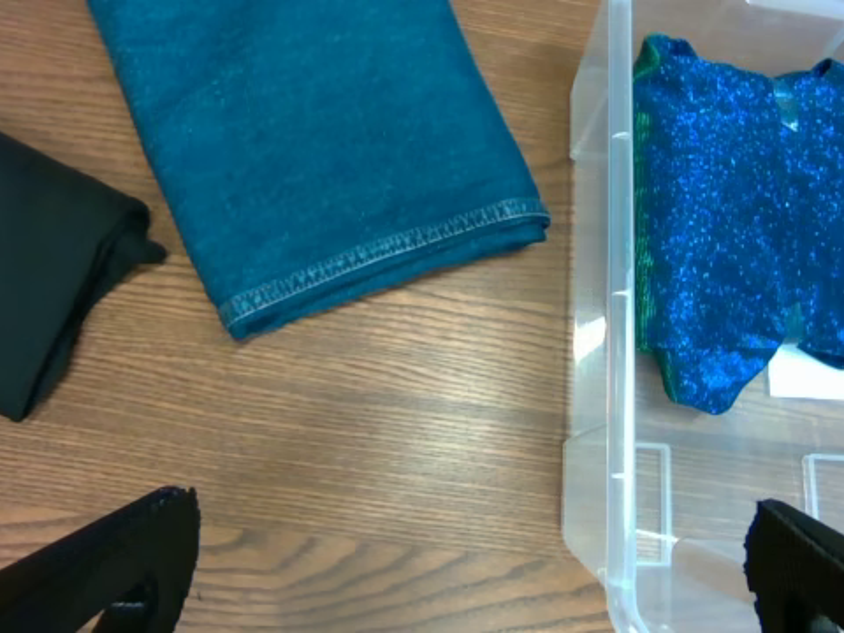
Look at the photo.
If the sparkly blue-green cloth seen at [774, 264] were picked up and set down at the black cloth seen at [29, 243], it would have traveled across the image to the left.
Relative to the blue denim cloth seen at [333, 150], the black cloth seen at [29, 243] is, in the camera's directions, 166 mm to the left, 58 mm down and 24 mm back.
Sliding the sparkly blue-green cloth seen at [774, 264] over to the blue denim cloth seen at [333, 150] would move it in the image in this vertical direction: up.
